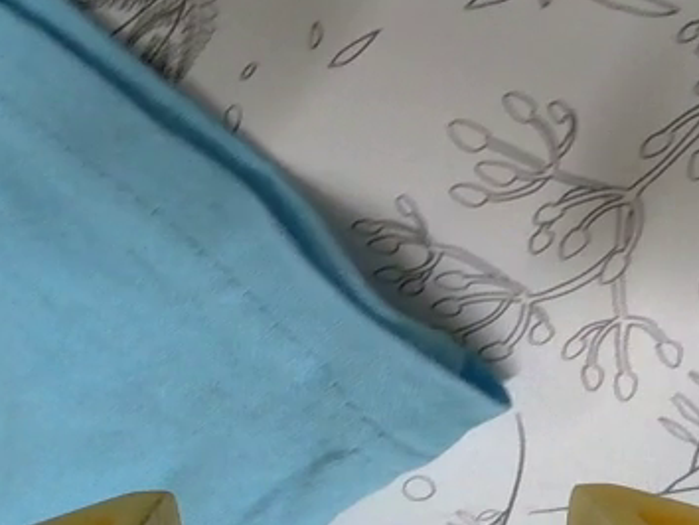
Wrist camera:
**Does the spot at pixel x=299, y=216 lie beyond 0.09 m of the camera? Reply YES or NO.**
YES.

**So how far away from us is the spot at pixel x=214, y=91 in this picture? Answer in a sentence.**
The spot at pixel x=214, y=91 lies at roughly 0.122 m from the camera.

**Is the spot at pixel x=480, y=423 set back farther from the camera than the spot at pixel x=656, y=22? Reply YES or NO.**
YES.

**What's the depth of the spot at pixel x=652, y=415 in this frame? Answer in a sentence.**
From the viewpoint of this photo, the spot at pixel x=652, y=415 is 0.127 m away.

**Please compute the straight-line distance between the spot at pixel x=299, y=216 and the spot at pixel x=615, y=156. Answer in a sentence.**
The segment joining the spot at pixel x=299, y=216 and the spot at pixel x=615, y=156 has a length of 0.049 m.

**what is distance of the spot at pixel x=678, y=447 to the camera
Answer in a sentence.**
The z-distance from the camera to the spot at pixel x=678, y=447 is 0.128 m.

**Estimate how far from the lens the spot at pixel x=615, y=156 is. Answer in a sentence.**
The depth of the spot at pixel x=615, y=156 is 0.109 m.

